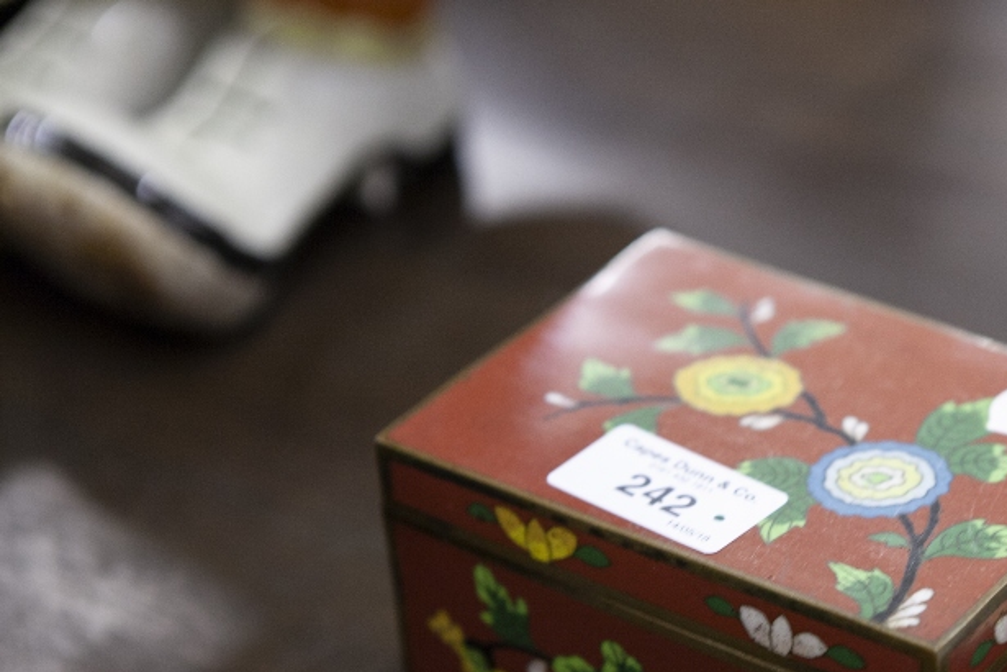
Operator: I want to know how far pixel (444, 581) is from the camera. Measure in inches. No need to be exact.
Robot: About 21 inches from the camera.
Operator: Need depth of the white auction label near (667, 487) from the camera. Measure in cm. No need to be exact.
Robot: It's about 50 centimetres away.
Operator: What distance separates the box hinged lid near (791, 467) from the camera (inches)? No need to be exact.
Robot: Its depth is about 20 inches.
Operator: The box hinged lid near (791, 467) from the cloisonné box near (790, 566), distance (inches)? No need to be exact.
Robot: Roughly 1 inch.
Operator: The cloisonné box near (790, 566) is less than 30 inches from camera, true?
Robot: Yes.
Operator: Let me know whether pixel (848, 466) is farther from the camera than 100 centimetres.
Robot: No.
